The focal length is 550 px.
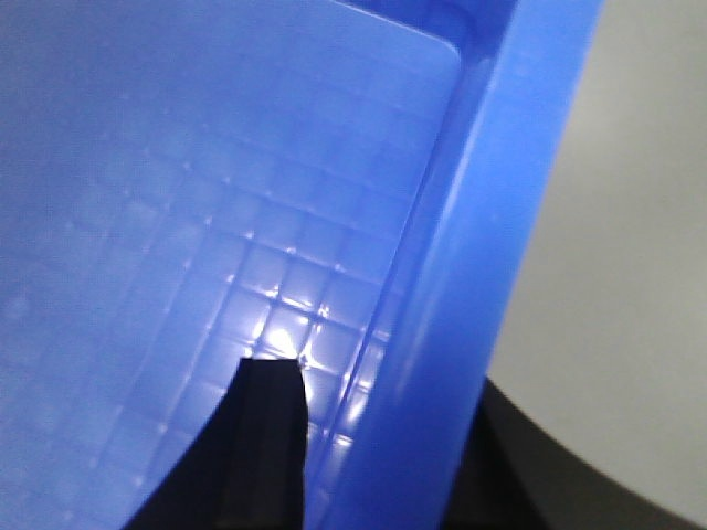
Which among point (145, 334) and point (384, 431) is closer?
point (384, 431)

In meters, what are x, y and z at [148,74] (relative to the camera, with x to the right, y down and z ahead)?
(-0.100, -0.085, 0.270)

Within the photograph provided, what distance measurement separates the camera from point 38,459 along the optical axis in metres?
0.225

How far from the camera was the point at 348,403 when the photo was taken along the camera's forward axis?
24.5 cm

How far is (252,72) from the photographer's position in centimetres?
26.6

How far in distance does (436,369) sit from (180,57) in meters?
0.239

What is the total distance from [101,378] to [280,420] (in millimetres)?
174

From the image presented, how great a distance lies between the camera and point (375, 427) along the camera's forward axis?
0.082 meters

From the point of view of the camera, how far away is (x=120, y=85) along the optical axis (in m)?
0.267

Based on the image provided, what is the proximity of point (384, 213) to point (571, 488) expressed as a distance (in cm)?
19.4

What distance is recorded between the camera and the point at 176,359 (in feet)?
0.767

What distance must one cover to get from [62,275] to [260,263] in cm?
8.4

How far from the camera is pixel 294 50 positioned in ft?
0.879

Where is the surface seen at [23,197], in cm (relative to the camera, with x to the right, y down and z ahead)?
(-14.9, -2.3, 25.1)

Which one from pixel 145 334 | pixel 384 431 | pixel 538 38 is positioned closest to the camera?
pixel 384 431

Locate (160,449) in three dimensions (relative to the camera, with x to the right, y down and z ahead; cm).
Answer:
(-8.0, 8.4, 22.9)

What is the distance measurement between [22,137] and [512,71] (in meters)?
0.235

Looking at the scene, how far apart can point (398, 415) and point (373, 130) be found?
0.656 feet

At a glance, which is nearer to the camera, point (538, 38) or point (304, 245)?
point (538, 38)

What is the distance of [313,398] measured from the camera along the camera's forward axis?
24.4 cm

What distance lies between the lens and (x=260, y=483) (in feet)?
0.240

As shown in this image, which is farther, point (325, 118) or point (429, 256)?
point (325, 118)

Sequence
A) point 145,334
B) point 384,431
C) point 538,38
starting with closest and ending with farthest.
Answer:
point 384,431, point 538,38, point 145,334
